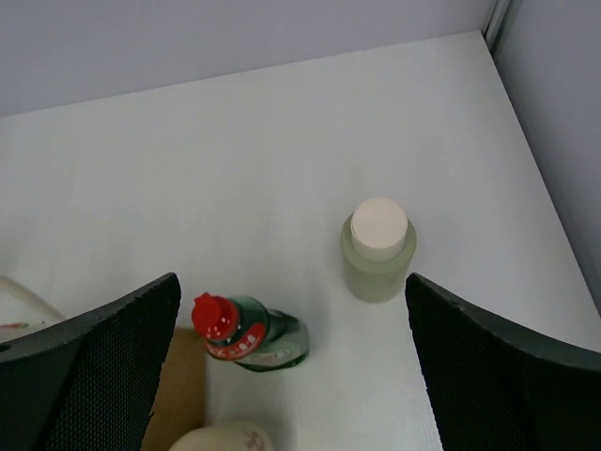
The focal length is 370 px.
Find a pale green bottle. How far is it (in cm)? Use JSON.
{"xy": [378, 239], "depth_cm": 30.5}
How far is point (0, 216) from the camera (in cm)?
57.0
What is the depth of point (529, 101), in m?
0.52
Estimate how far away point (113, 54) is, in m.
0.57
